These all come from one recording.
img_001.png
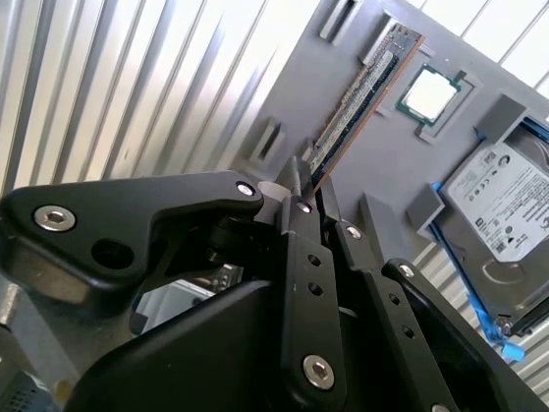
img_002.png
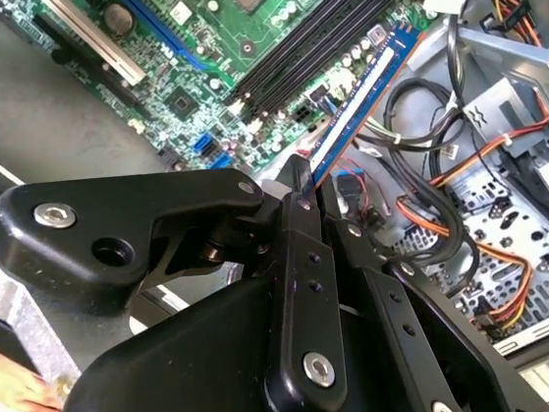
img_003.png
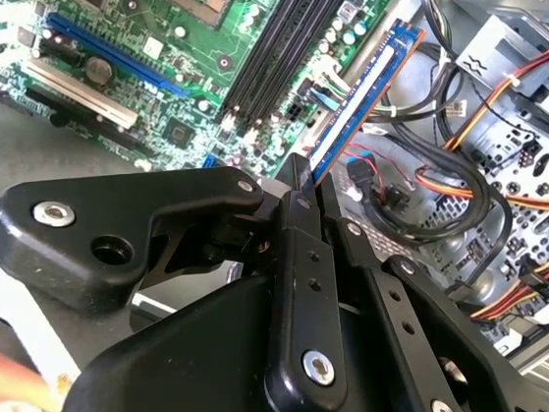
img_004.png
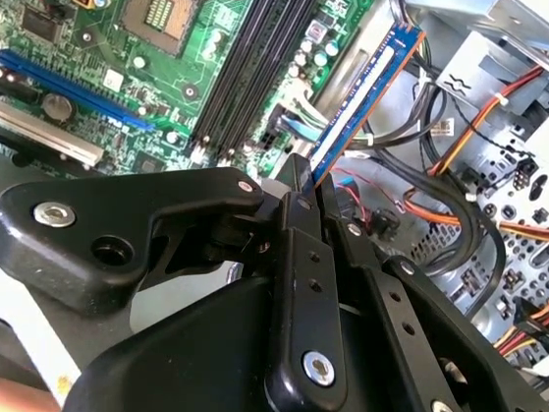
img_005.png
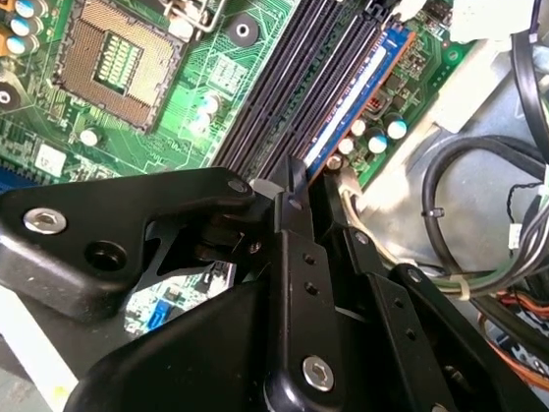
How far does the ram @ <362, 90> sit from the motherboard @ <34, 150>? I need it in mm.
Measured in 3D, the distance from the motherboard @ <34, 150> to the ram @ <362, 90> is 149 millimetres.
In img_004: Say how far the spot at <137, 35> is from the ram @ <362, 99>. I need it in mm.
The distance of the spot at <137, 35> from the ram @ <362, 99> is about 191 millimetres.
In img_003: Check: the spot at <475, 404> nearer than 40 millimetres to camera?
no
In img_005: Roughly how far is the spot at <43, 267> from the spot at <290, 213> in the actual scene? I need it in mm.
Going straight from the spot at <43, 267> to the spot at <290, 213> covers 67 millimetres.
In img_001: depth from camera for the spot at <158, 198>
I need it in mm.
The photo places the spot at <158, 198> at a depth of 86 millimetres.
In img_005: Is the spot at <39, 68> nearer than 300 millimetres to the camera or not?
yes
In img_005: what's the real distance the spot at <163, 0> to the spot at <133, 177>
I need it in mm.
From the spot at <163, 0> to the spot at <133, 177> it is 84 millimetres.
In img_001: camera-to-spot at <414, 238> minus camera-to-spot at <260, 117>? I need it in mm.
The spot at <414, 238> is more remote from the camera than the spot at <260, 117> by 50 millimetres.
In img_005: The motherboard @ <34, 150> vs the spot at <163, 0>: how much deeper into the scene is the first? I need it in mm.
The extra depth of the motherboard @ <34, 150> over the spot at <163, 0> is 40 millimetres.
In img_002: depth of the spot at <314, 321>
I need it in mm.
The spot at <314, 321> sits 75 millimetres from the camera.
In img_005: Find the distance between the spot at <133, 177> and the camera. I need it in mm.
The camera is separated from the spot at <133, 177> by 90 millimetres.
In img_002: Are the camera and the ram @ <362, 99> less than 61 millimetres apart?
no
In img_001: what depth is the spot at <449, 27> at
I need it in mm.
The spot at <449, 27> sits 283 millimetres from the camera.
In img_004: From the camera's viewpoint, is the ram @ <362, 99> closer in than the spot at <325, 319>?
no
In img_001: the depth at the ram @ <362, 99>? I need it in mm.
Relative to the camera, the ram @ <362, 99> sits at a depth of 128 millimetres.
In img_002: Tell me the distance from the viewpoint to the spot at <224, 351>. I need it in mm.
The camera depth at the spot at <224, 351> is 67 millimetres.
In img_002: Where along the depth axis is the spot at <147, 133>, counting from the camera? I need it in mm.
The depth of the spot at <147, 133> is 338 millimetres.
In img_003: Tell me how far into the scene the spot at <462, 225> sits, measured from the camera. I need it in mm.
From the lens, the spot at <462, 225> is about 245 millimetres away.
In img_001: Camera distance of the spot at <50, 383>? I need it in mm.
The spot at <50, 383> appears at a camera distance of 64 millimetres.
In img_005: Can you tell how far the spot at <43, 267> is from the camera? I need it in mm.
The z-distance from the camera to the spot at <43, 267> is 63 millimetres.
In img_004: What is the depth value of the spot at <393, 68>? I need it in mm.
The distance between the lens and the spot at <393, 68> is 130 millimetres.
